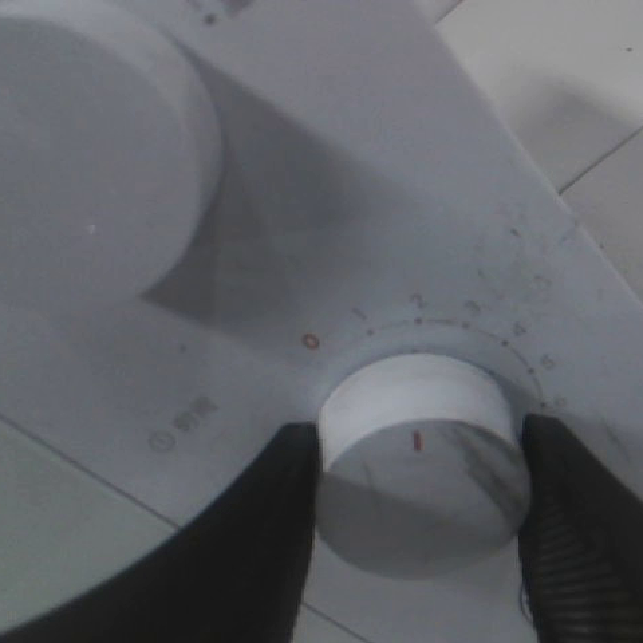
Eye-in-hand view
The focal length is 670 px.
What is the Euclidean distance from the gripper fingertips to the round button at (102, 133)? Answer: 75 mm
